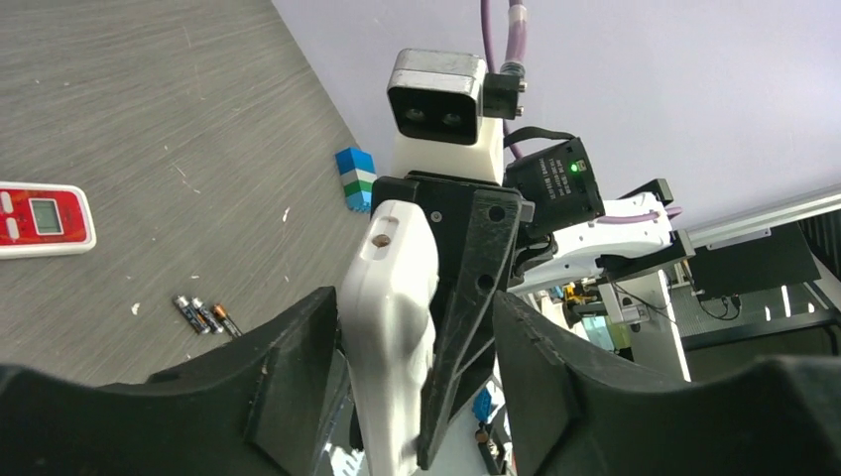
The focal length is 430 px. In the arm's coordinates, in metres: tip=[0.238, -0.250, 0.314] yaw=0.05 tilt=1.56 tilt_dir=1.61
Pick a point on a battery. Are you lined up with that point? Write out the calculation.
Battery: pixel (182, 302)
Where the gripper would land if lowered vertically: (22, 428)
Gap right in the image ≈ 0.063 m
Gap up in the image ≈ 0.124 m
Image right, in the arm's axes = (cos(yaw), sin(yaw)) = (cos(0.05), sin(0.05)) = (0.999, 0.050)
Image up, in the arm's axes = (-sin(yaw), cos(yaw)) = (-0.050, 0.999)
Move = gap right × image right + gap up × image up = 0.063 × (0.999, 0.050) + 0.124 × (-0.050, 0.999) = (0.057, 0.127) m
Target = tip + move = (0.238, -0.250) + (0.057, 0.127) = (0.295, -0.123) m
Length of the move = √(0.057² + 0.127²) = 0.139 m
Lined up (within 0.02 m)? 0.139 ≥ 0.02, so no
